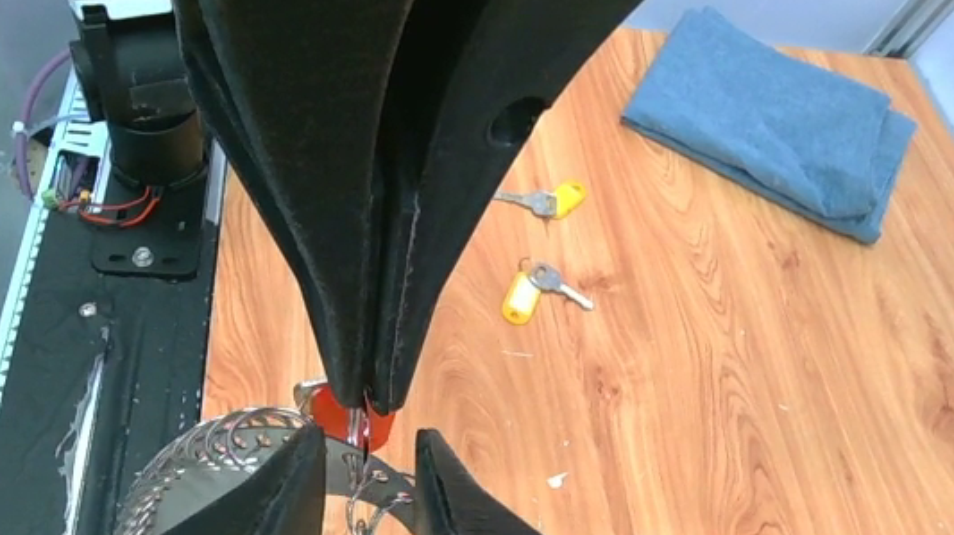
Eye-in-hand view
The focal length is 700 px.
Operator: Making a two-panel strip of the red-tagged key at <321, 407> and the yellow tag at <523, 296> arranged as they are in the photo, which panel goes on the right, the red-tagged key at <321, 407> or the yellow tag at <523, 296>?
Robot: The yellow tag
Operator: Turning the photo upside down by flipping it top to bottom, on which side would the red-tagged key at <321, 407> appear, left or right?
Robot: Left
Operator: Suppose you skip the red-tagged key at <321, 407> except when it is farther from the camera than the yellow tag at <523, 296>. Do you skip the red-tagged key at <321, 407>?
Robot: Yes
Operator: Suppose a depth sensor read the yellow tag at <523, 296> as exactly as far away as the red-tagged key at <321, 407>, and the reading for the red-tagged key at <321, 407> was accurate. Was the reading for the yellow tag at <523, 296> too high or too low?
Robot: Too low
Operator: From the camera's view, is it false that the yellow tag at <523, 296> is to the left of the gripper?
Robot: Yes
